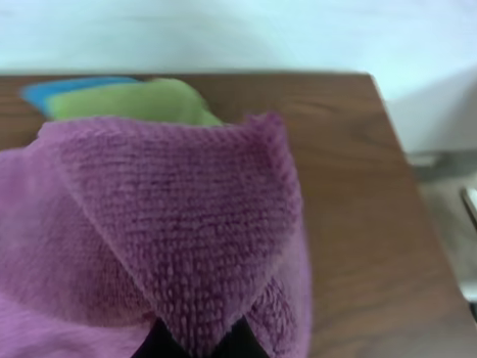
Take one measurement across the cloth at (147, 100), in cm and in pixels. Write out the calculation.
Real span: about 14.5 cm
Opposite edges: (51, 96), (204, 103)
Span in pixels = sqrt((204 - 51)^2 + (103 - 96)^2) = 153 px
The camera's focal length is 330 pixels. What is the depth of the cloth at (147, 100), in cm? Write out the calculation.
Depth = focal length * real span / span in pixels = 330 * 14.5 / 153 = 31.3 cm
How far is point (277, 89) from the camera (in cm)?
43.4
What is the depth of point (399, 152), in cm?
45.1
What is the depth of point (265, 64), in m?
0.43
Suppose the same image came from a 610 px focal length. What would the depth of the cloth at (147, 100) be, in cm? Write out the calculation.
Depth = focal length * real span / span in pixels = 610 * 14.5 / 153 = 57.8 cm
